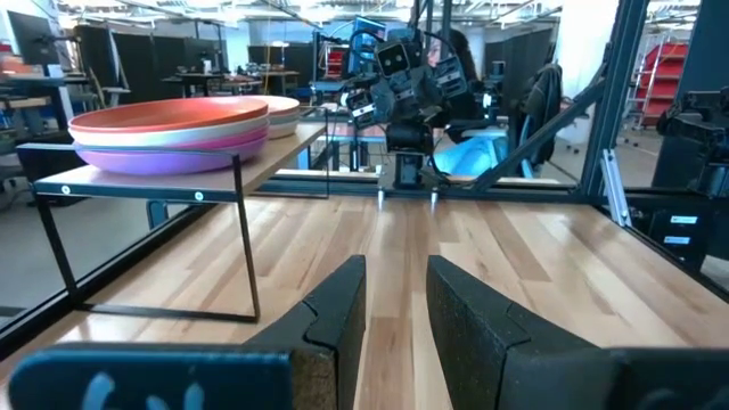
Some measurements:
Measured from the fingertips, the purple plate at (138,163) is 0.315 m away.
